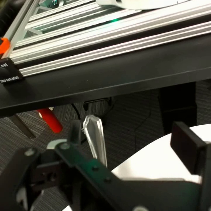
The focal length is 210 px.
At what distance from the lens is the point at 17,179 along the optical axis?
0.293ft

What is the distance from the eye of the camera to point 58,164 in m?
0.112

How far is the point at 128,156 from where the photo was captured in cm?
109.7

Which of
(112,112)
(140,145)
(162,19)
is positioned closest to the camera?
(162,19)

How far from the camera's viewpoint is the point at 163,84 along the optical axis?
237 mm

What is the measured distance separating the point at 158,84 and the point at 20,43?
7.70 inches

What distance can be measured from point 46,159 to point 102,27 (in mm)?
190

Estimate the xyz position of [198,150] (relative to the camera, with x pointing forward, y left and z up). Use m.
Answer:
(0.130, -0.054, -0.026)

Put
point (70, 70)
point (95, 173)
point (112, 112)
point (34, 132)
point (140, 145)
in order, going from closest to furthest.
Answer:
point (95, 173)
point (70, 70)
point (140, 145)
point (112, 112)
point (34, 132)

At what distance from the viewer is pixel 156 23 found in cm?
24.2

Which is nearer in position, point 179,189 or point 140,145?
point 179,189

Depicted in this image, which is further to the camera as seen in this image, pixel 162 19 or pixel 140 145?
pixel 140 145

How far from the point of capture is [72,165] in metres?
0.098

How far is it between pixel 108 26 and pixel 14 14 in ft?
1.004

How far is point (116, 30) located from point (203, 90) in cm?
109.5

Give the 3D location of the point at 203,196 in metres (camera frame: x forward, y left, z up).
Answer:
(0.079, -0.034, -0.032)

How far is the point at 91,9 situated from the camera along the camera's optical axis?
1.007ft

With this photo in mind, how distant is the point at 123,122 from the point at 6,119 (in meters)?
1.013

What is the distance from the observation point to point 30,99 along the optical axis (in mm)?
268

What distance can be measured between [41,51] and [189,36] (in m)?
0.178

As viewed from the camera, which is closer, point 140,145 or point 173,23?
point 173,23

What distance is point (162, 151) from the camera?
27.6cm

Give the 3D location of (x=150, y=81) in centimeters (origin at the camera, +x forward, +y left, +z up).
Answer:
(23.5, -4.7, 2.6)
